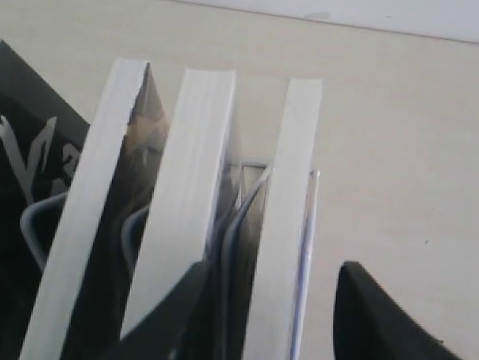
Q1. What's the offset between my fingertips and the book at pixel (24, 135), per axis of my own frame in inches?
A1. Left 3.8 inches, up 0.7 inches, forward 3.2 inches.

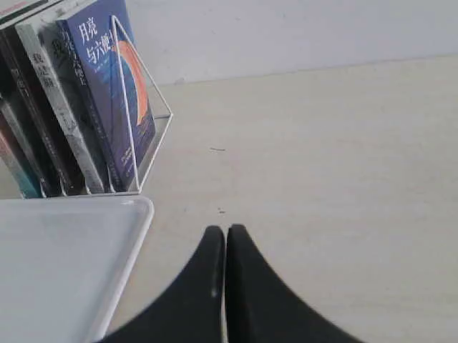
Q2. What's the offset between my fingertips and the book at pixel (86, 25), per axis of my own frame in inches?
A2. Left 5.5 inches, up 2.8 inches, forward 11.3 inches.

